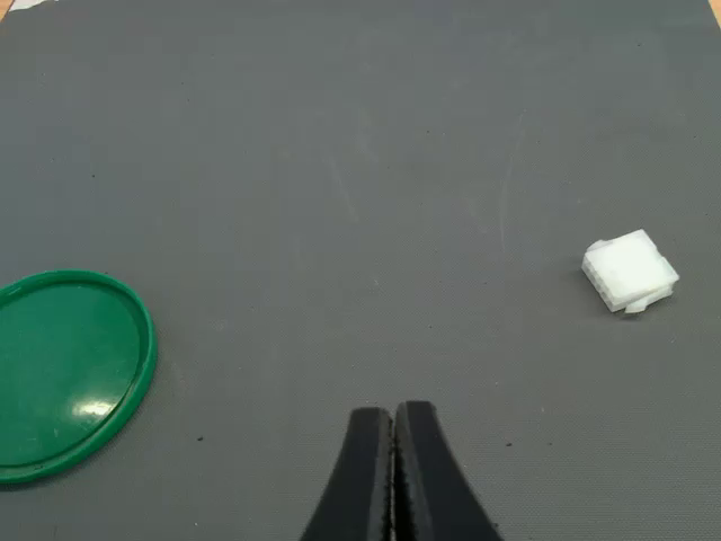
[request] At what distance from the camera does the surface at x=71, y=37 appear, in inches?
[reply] 15.2 inches
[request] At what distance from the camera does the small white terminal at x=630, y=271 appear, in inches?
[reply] 9.8 inches
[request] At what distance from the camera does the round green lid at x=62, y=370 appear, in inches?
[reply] 10.2 inches
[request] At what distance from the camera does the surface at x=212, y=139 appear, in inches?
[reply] 12.9 inches
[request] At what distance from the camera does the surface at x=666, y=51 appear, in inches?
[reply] 13.0 inches
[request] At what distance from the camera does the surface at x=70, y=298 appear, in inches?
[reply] 10.8 inches
